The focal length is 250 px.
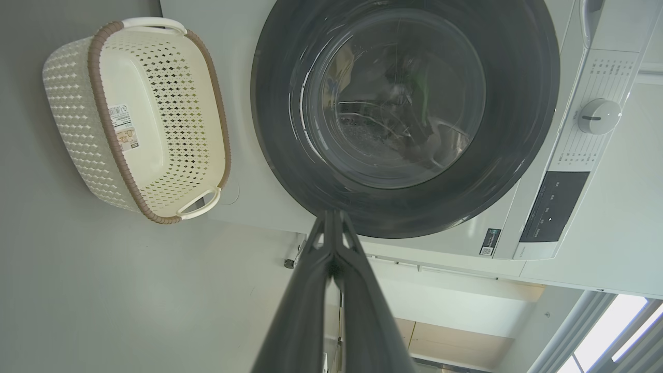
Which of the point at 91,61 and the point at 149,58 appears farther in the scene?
the point at 149,58

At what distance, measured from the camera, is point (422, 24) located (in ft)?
1.26

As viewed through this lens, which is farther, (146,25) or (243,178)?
(243,178)

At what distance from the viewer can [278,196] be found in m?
0.55

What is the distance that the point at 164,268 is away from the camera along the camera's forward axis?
22.60 inches

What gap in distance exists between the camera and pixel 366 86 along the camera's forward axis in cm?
45.6

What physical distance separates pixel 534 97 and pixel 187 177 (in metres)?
0.61

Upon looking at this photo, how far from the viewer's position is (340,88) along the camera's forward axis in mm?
466

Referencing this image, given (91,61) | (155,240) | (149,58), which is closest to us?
(91,61)

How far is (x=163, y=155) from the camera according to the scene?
0.51m

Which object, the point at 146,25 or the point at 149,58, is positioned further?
the point at 149,58

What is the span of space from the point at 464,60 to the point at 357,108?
19.0cm

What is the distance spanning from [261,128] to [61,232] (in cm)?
34.3

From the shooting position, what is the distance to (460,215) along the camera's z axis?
0.43m

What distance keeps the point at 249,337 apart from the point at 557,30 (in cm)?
129.6

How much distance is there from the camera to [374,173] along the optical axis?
0.51m

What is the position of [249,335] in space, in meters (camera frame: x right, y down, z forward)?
(-0.336, 0.649, 1.037)

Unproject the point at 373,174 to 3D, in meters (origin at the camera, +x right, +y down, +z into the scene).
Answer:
(0.087, -0.012, 0.505)

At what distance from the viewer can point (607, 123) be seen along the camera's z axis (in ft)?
1.19

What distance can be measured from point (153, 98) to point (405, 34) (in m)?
0.47

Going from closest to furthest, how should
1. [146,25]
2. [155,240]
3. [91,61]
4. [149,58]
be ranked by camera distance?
[91,61] → [146,25] → [149,58] → [155,240]

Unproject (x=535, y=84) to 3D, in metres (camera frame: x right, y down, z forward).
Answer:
(0.297, -0.139, 0.353)

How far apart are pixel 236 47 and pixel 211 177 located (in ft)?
0.82
